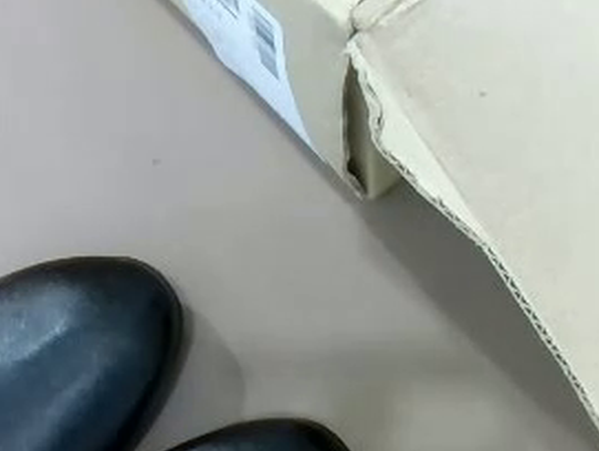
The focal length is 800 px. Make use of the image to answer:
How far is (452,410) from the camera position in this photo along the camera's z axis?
0.24 metres

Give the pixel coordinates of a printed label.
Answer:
(224, 5)

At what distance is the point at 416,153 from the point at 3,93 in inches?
7.95

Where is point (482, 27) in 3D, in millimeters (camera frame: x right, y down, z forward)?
(34, -36, 142)

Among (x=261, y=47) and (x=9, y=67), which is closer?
(x=261, y=47)

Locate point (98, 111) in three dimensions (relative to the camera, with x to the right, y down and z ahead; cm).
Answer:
(-6.9, -4.1, 27.5)

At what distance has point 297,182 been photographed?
0.26 m

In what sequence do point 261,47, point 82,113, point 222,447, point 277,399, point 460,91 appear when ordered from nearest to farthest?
point 460,91 < point 261,47 < point 222,447 < point 277,399 < point 82,113

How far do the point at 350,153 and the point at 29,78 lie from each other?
0.14 meters

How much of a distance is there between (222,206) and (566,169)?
135 millimetres

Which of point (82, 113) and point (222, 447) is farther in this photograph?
point (82, 113)

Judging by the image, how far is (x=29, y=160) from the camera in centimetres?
27.4

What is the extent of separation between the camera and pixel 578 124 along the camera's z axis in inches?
5.94

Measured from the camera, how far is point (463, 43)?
0.463ft

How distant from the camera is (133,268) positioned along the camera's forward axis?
0.782ft

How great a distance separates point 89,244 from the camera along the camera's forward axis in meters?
0.26

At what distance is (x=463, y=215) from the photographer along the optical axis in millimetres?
127

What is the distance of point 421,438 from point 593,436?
5.5 centimetres
